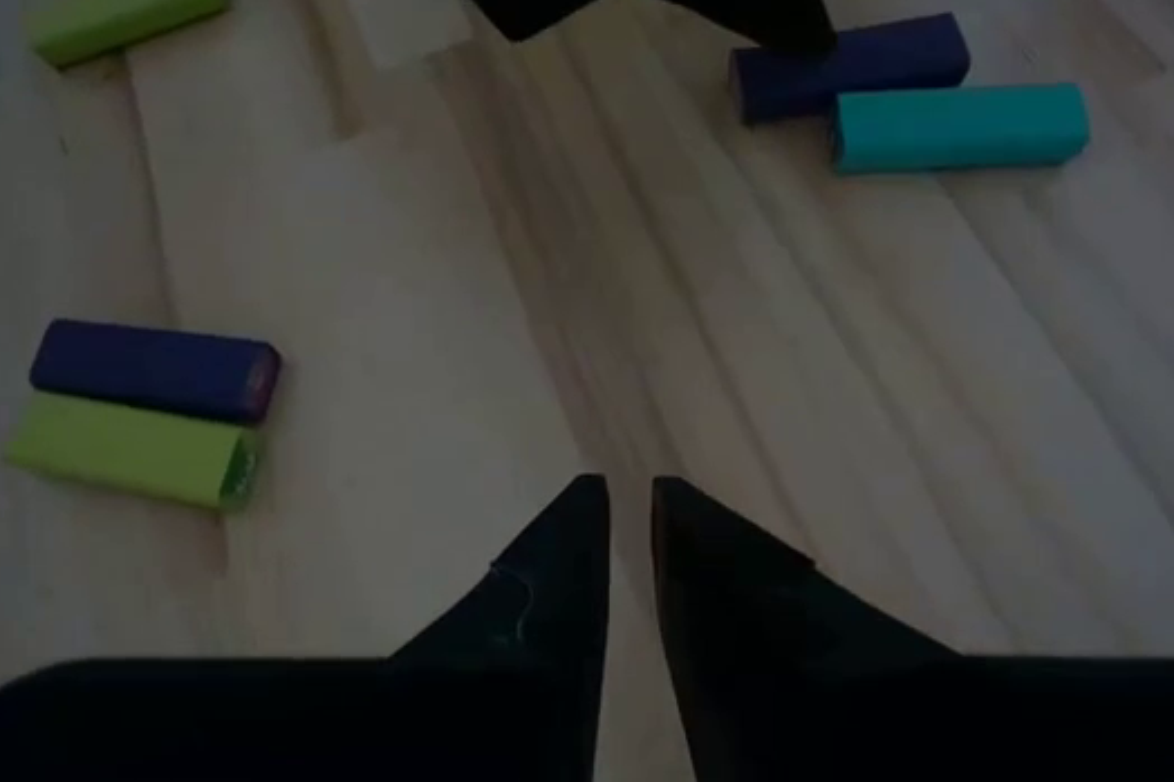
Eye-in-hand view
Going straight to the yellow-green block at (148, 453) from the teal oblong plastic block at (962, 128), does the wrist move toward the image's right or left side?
left

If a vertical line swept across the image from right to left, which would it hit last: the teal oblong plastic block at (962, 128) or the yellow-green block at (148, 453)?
the yellow-green block

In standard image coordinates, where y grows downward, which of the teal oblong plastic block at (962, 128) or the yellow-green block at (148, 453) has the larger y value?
the yellow-green block

